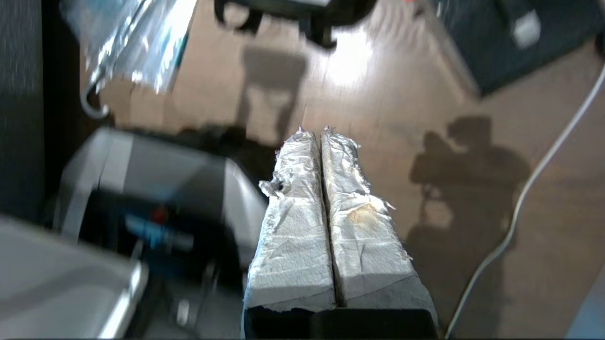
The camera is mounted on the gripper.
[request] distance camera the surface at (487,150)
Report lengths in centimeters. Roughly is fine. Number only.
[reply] 66
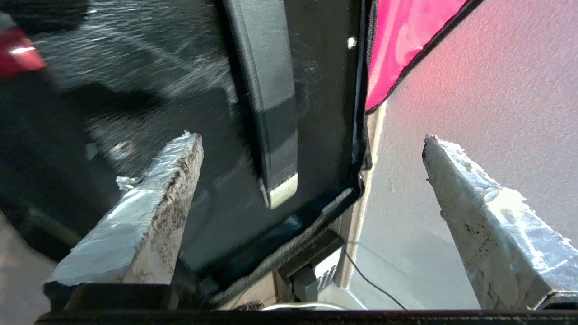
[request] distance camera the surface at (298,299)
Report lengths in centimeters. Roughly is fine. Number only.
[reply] 61
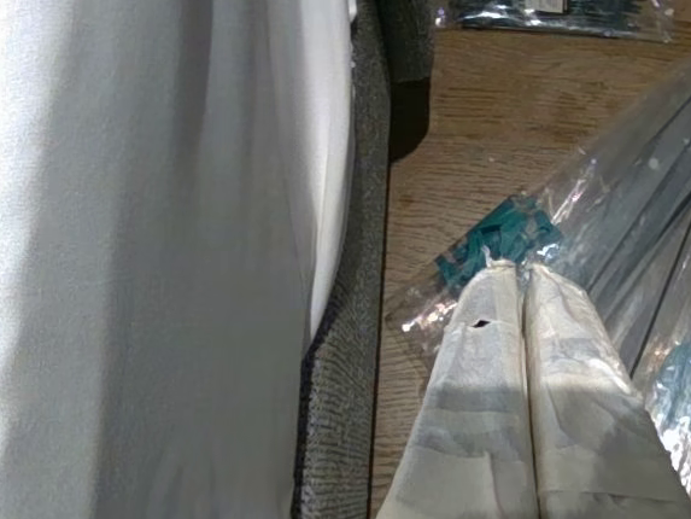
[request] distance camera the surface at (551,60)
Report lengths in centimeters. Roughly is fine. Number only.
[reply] 73
